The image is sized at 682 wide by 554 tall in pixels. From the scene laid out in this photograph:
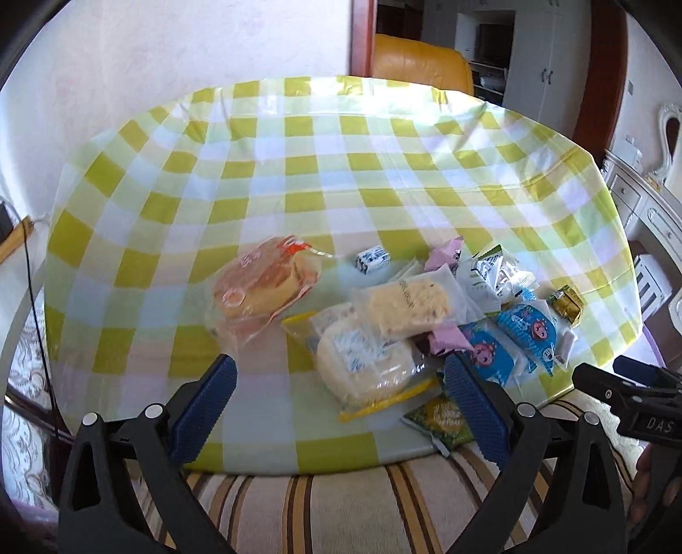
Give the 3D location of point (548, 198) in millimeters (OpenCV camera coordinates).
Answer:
(396, -164, 370)

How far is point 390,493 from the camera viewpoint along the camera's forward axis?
0.122 metres

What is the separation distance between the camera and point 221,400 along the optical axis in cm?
8.8

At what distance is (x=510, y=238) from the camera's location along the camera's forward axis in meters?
0.332

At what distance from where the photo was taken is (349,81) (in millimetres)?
451

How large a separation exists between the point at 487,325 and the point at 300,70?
2.505 feet

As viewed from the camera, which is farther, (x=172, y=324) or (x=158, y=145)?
(x=158, y=145)

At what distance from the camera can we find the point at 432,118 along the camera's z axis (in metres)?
0.504

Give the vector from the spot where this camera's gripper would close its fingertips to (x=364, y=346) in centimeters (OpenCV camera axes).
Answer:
(1.5, 0.8, 4.3)

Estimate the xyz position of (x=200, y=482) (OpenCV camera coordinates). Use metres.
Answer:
(-0.103, 0.144, 0.129)

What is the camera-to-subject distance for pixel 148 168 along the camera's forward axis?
31.1 cm

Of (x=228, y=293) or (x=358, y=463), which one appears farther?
(x=228, y=293)

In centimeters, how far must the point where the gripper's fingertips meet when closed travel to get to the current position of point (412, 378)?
6.8

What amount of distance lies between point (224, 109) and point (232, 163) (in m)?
0.148

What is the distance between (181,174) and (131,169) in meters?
0.093

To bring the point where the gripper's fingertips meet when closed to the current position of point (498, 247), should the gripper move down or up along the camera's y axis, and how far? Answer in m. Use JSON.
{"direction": "up", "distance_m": 0.067}

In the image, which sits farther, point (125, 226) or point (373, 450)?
point (125, 226)

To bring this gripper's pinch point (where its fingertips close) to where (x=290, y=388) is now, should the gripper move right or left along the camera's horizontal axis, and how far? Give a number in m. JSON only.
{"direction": "left", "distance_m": 0.040}

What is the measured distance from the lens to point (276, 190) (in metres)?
0.384

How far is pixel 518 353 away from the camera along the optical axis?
170mm

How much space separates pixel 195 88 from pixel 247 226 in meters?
0.599

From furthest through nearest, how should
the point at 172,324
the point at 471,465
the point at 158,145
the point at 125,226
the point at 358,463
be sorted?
the point at 158,145 → the point at 125,226 → the point at 172,324 → the point at 358,463 → the point at 471,465

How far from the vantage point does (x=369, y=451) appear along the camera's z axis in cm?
16.1

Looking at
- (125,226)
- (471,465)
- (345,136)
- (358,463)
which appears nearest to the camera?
(471,465)

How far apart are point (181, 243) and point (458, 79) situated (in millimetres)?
1610

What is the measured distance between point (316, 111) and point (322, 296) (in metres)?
0.428

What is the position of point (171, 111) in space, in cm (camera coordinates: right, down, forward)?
(-35.7, -36.3, 37.6)
